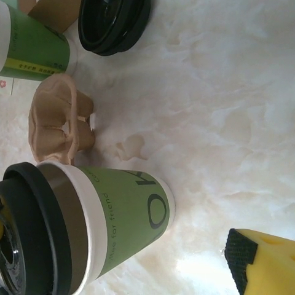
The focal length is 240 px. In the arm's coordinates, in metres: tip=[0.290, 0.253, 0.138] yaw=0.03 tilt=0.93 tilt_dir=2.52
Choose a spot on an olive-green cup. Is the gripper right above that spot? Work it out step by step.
Olive-green cup: pixel (130, 212)
Going straight down, the gripper lands at: (235, 203)
Offset right in the image: about -0.044 m
Offset up in the image: about -0.003 m
Image right, in the arm's axes = (cos(yaw), sin(yaw)) = (cos(0.03), sin(0.03)) = (1.000, 0.030)
Image up, in the arm's axes = (-sin(yaw), cos(yaw)) = (-0.030, 1.000)
Move = offset right * image right + offset up * image up = -0.044 * (1.000, 0.030) + (-0.003) * (-0.030, 1.000) = (-0.044, -0.004) m
Target = tip + move = (0.290, 0.253) + (-0.044, -0.004) = (0.246, 0.249) m
Distance to move = sqrt((-0.044)^2 + (-0.004)^2) = 0.044 m
Lined up (within 0.02 m)? 0.044 >= 0.02, so no
